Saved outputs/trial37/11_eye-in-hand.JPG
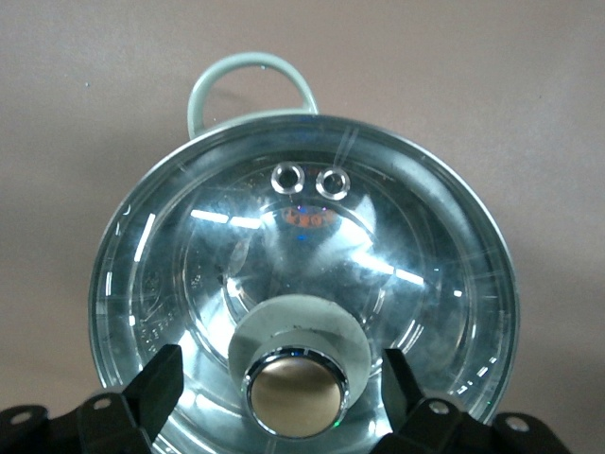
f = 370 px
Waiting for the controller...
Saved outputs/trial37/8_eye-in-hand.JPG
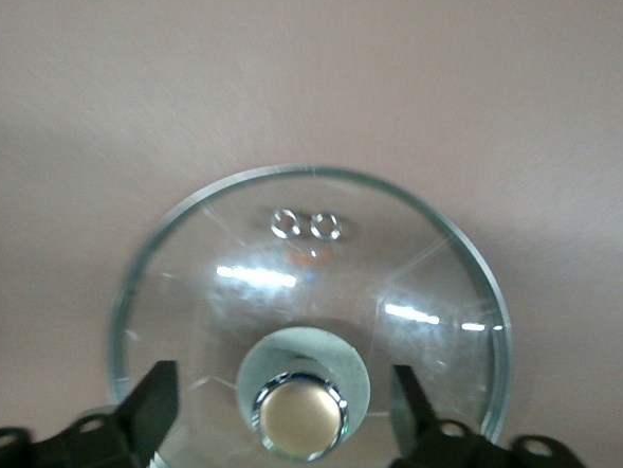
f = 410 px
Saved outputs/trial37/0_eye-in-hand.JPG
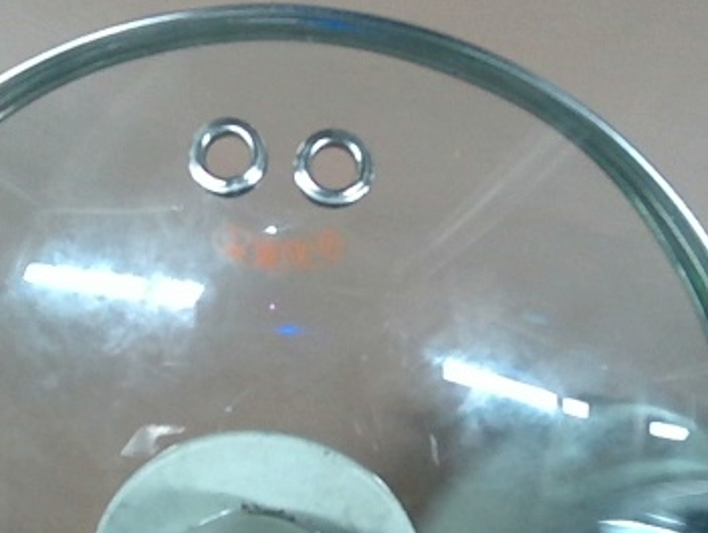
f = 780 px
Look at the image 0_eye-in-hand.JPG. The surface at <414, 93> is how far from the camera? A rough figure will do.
185 mm
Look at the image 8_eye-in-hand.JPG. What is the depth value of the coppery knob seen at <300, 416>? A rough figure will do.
180 mm
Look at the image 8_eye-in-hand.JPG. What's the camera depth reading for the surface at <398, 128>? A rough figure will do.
226 mm
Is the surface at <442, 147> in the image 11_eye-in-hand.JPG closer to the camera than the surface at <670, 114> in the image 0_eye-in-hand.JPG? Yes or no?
yes
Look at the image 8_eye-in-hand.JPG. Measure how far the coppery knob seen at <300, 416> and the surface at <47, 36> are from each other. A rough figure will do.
240 mm
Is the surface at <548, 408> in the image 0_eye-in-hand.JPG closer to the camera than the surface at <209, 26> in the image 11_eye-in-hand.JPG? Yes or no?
yes
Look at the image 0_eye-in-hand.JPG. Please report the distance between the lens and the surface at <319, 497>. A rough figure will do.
153 mm
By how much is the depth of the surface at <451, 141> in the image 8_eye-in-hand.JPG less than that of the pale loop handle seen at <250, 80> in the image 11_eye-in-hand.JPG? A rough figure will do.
78 mm
